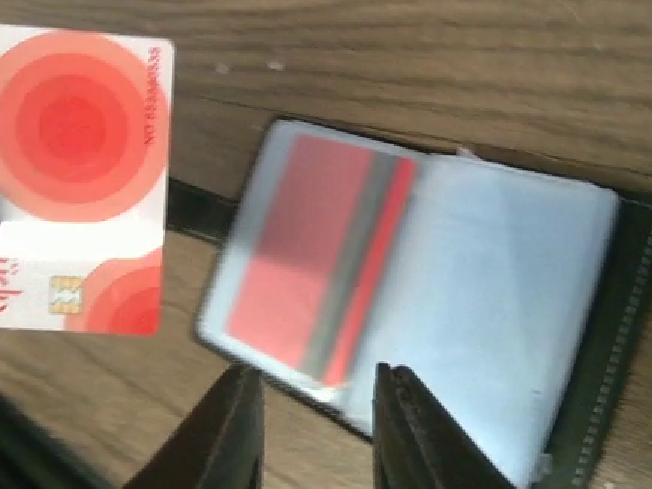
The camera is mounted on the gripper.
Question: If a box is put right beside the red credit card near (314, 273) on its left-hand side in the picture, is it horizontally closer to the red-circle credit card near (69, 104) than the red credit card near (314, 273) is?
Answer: yes

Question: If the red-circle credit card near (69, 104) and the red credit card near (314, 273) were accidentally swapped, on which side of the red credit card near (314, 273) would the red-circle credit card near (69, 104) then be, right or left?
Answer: right

